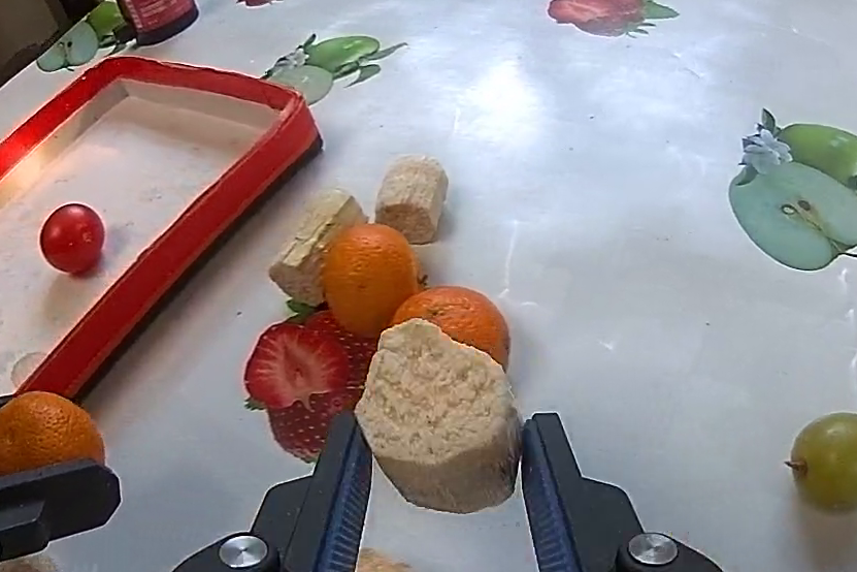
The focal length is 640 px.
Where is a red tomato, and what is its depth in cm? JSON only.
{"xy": [72, 233], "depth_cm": 24.9}
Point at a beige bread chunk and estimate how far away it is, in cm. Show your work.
Pixel: (433, 411)
Edges: (363, 392), (517, 446)
Size in the image = sqrt((517 - 363)**2 + (446 - 392)**2) = 163 px
Physical size ~ 2.9 cm
Depth = focal length * physical size / size in the image = 640 * 2.9 / 163 = 11.4 cm
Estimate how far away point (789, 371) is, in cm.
17.4
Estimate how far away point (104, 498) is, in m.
0.13
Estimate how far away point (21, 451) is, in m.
0.13
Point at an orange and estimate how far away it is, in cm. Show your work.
Pixel: (462, 313)
Edges: (409, 298), (509, 336)
Size in the image = sqrt((509 - 409)**2 + (336 - 298)**2) = 107 px
Physical size ~ 3.1 cm
Depth = focal length * physical size / size in the image = 640 * 3.1 / 107 = 18.5 cm
